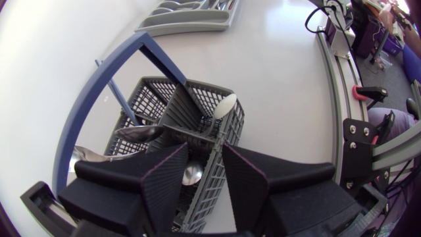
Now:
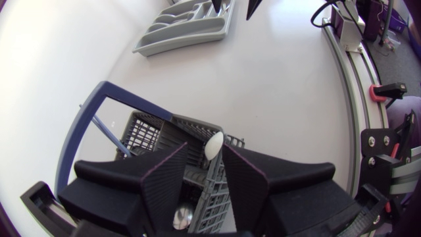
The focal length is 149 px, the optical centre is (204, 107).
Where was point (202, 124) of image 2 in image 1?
[215, 88]
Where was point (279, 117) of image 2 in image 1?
[272, 101]
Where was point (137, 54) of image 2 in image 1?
hidden
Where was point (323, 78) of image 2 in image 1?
[312, 75]
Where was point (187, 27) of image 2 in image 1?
[191, 15]
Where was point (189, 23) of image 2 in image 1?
[195, 11]
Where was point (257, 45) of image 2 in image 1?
[256, 40]
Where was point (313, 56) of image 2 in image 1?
[305, 56]
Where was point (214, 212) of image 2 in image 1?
[218, 172]
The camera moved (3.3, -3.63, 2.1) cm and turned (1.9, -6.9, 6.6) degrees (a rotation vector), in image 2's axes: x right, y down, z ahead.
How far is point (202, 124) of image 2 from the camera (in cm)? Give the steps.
In image 1: (215, 88)
Lens distortion: small
Corrected for the turn = (215, 88) rotated by (-1.9, 6.9, -6.6) degrees = (231, 91)
Disparity in y = 91 - 124 = -33 px
Pixels from centre = 91 - 107 = -16 px
Depth = (focal length * move down - pixels from centre * move ahead) / disparity = (149 * (-3.63) - (-16) * 2.1) / (-33) = (-540.87 - (-33.6)) / (-33) = -507.27 / (-33) = 15.4 cm
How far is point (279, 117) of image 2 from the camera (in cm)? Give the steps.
In image 1: (272, 101)
Lens distortion: too large to triangulate
Depth ~ 22.7 cm
